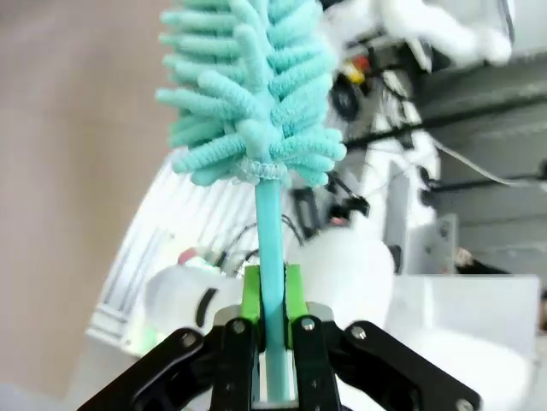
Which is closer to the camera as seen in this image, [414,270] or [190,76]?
[190,76]

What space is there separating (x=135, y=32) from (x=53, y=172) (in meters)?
0.24

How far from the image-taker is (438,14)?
0.64 metres

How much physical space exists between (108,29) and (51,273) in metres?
0.34

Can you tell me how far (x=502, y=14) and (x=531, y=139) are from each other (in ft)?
7.88

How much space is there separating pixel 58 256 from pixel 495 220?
9.187 ft

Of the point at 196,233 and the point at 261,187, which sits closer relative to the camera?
the point at 261,187

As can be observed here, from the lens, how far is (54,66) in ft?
0.98

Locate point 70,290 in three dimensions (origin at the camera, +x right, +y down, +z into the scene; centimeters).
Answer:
(-24.3, 9.6, 30.6)

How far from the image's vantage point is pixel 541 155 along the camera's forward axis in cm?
203.6

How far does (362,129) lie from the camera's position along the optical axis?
1014 millimetres

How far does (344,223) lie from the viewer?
2.772 feet

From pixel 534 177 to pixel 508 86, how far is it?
2.55m

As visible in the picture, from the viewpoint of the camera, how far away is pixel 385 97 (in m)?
1.04

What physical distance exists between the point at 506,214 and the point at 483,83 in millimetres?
1773

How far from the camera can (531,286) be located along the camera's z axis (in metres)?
0.42

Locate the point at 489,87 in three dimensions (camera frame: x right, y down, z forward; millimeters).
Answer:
(2465, -1401, 2772)

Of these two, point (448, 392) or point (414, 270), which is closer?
point (448, 392)

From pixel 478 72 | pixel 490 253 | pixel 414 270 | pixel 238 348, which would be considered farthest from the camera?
pixel 478 72

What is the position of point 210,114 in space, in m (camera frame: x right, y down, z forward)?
(-0.022, -0.033, 0.104)

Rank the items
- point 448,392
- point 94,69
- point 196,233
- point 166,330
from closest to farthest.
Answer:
point 448,392 < point 94,69 < point 166,330 < point 196,233

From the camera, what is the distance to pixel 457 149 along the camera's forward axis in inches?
108.87

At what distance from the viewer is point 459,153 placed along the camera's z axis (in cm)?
272.9
